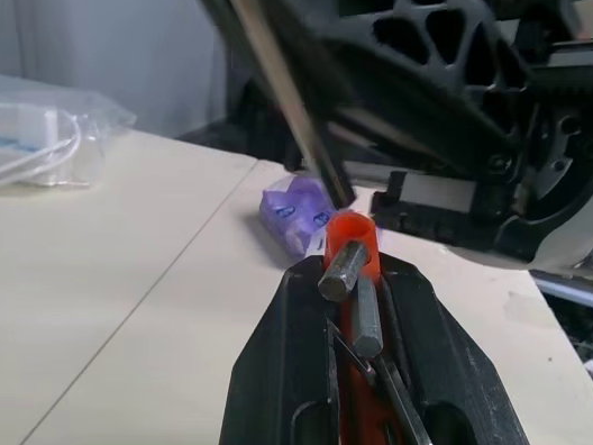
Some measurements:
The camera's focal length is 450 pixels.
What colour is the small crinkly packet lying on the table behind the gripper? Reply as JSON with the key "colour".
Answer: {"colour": "purple"}
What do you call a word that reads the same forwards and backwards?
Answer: A palindrome
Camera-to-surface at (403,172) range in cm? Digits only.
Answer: 10.4
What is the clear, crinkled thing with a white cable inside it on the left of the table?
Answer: It is a clear plastic bag.
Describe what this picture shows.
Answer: A robot's dark gripper is at a holder with metal hex keys above a pale tabletop, with a small packet, a plastic bag and part of another robotic device behind it.
